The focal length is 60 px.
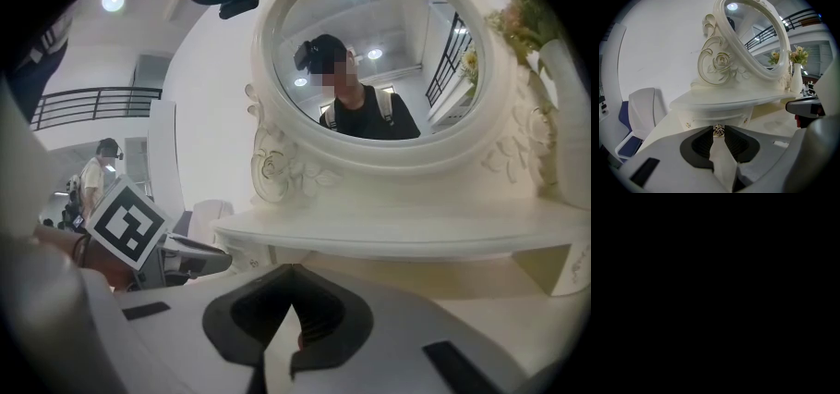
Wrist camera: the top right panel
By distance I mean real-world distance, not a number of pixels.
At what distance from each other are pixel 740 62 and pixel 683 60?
24.4 cm

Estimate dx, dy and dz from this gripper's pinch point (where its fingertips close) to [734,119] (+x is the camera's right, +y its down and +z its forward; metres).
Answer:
(0.025, -0.005, 0.003)

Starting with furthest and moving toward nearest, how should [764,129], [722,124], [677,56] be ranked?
[677,56] → [764,129] → [722,124]

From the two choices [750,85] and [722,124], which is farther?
[750,85]

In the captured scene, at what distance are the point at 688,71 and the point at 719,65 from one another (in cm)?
14.2

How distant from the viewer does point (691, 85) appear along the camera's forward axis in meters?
0.201

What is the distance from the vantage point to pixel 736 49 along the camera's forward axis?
16.6cm

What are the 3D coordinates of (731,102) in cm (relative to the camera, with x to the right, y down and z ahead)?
(2.1, 0.9, 9.4)

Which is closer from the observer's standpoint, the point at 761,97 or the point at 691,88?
the point at 761,97

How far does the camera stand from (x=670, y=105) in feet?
0.292

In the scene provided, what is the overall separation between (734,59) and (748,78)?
9.6cm

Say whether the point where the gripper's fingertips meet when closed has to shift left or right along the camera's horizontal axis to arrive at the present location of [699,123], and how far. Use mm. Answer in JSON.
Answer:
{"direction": "left", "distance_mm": 47}

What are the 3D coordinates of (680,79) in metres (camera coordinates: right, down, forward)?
(-0.172, -0.078, 0.222)

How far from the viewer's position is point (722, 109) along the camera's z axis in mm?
100

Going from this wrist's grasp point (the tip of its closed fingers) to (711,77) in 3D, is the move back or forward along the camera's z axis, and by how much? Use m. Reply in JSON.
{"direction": "forward", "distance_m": 0.086}

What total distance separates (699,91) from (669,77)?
7.33 inches

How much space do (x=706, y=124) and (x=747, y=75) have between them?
0.236 m

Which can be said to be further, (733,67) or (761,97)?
(733,67)

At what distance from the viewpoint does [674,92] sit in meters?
0.236

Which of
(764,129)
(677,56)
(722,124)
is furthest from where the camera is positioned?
(677,56)

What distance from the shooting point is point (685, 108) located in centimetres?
10.3

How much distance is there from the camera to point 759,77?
22.2 cm

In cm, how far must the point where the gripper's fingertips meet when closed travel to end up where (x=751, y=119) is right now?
13.2

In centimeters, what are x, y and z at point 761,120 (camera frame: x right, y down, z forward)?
(15.4, 8.6, 17.0)

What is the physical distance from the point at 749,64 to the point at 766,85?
0.512 ft

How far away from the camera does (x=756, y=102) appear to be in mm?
105

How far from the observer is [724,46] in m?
0.166
